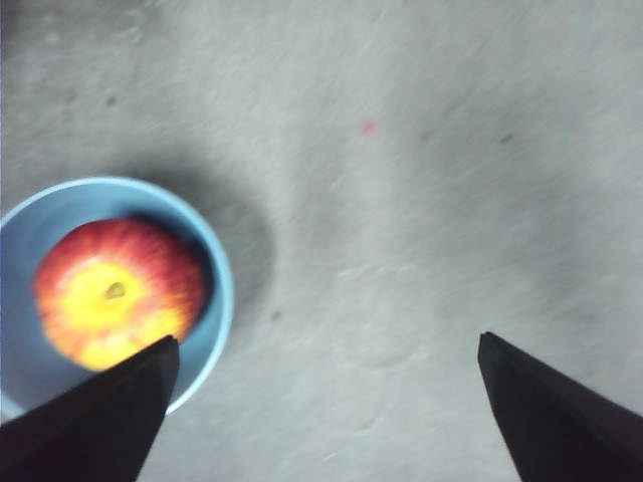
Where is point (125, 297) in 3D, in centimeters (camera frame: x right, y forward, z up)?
(-9.1, 20.3, -2.6)

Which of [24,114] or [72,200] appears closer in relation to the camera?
[72,200]

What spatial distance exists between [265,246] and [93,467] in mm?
193

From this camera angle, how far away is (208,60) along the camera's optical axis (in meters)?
0.289

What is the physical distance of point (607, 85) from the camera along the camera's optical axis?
30.7cm

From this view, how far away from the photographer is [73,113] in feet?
0.912

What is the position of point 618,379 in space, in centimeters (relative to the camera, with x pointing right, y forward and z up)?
(17.8, 28.0, -8.6)

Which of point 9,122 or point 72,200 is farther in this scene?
point 9,122

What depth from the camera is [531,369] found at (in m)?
0.098

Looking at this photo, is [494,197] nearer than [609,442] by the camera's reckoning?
No

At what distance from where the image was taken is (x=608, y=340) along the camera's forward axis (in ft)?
0.927

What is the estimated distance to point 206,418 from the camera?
25.9cm

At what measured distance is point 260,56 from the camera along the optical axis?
29.3cm

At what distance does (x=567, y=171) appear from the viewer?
296 mm

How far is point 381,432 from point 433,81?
0.222 m

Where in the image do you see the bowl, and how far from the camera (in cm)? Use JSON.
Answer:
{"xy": [216, 291], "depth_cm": 23.7}

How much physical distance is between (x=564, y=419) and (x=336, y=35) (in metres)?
0.275

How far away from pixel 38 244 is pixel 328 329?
0.531 ft

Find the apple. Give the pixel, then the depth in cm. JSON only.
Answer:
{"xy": [116, 291], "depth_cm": 20.3}
